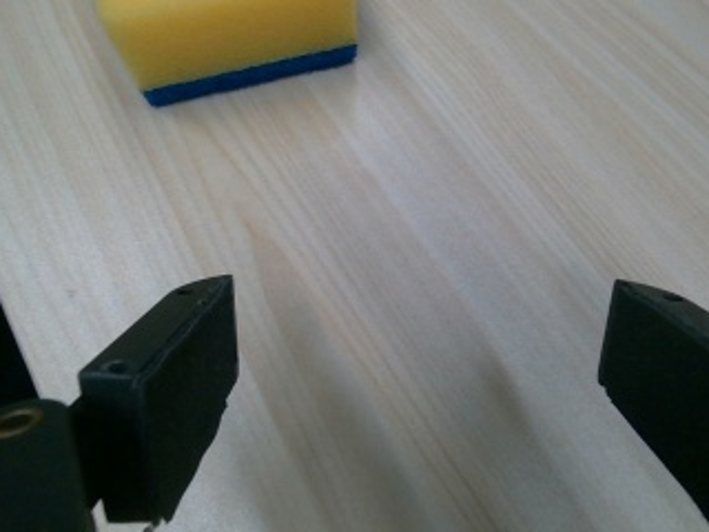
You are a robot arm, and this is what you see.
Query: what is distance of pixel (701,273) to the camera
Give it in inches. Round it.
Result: 5 inches.
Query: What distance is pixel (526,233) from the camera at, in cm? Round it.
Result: 14 centimeters.
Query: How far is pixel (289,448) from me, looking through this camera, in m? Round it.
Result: 0.12 meters.
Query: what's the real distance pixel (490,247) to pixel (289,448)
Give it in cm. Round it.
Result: 8 centimeters.
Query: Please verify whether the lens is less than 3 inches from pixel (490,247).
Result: No.
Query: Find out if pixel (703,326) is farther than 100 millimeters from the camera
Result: No.
